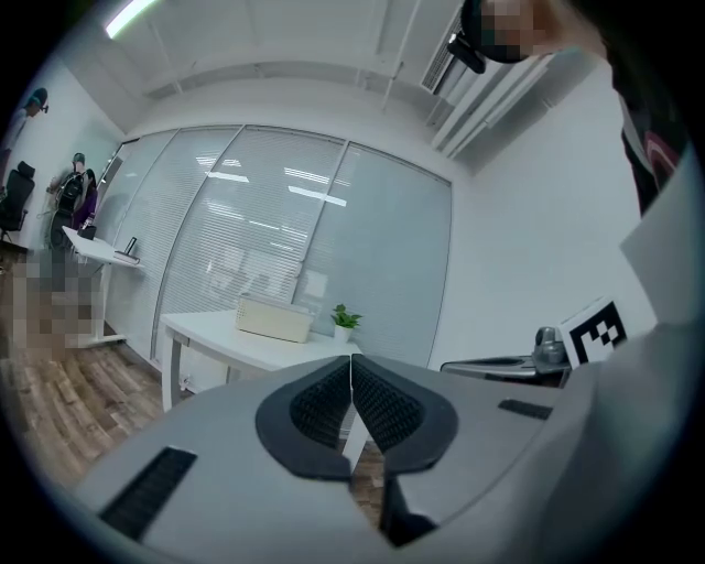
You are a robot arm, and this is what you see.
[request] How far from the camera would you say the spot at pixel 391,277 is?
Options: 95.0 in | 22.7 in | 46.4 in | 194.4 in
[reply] 46.4 in
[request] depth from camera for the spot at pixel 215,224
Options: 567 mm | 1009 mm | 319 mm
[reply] 1009 mm
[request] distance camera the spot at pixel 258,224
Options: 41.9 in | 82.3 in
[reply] 41.9 in
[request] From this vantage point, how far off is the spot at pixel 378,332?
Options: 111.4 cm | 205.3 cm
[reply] 111.4 cm
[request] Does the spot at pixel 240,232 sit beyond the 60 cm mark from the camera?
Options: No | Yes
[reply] Yes
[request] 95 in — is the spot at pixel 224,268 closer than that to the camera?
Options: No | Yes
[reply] Yes
